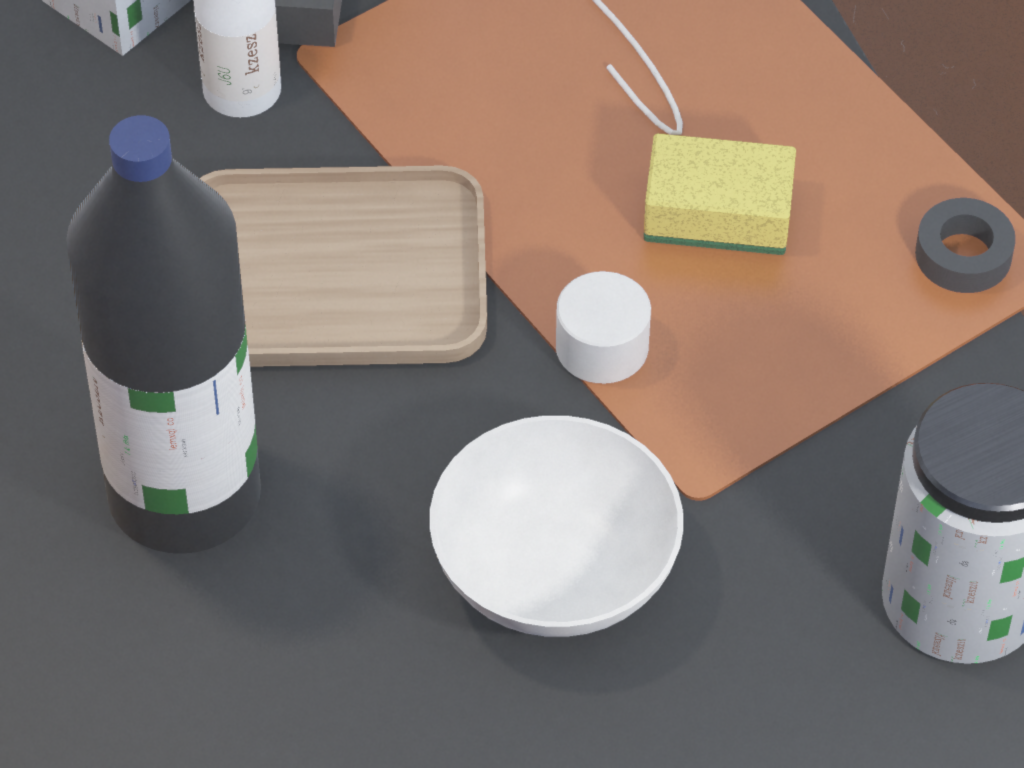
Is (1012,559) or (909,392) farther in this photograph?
(909,392)

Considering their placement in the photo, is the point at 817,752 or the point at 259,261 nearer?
the point at 817,752

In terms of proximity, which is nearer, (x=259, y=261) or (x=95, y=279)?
(x=95, y=279)

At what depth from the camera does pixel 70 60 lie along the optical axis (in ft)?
7.077

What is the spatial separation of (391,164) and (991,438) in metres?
0.473

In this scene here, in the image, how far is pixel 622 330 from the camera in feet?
6.507

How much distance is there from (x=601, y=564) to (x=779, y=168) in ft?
0.928

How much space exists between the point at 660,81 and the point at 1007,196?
112.9 cm

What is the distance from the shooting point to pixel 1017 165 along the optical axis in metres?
3.230

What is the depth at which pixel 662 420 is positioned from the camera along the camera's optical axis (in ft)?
6.539

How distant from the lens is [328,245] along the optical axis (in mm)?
2064

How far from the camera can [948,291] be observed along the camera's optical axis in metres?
2.050

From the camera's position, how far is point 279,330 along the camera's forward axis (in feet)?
6.647

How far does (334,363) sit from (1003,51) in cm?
145.5

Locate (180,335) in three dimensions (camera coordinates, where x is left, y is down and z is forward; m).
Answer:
(0.172, -0.025, 1.779)

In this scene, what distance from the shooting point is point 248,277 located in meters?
2.049

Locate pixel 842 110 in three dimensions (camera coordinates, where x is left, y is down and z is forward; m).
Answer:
(-0.205, -0.170, 2.133)
